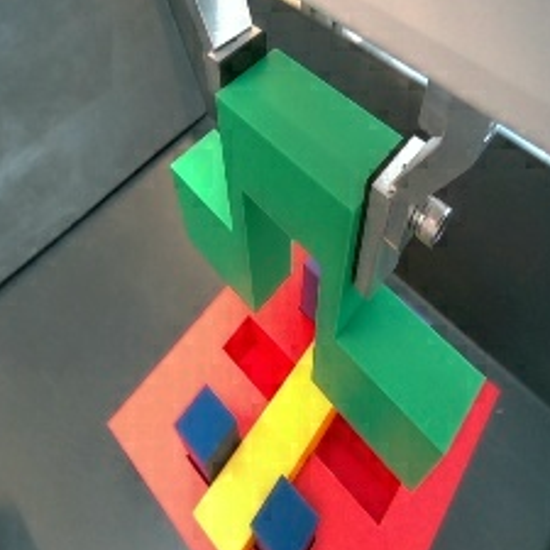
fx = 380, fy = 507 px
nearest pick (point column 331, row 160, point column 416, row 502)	Point column 331, row 160.
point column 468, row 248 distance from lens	34cm.
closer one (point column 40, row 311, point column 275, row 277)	Point column 275, row 277.
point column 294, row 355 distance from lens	33cm.
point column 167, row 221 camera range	47cm.
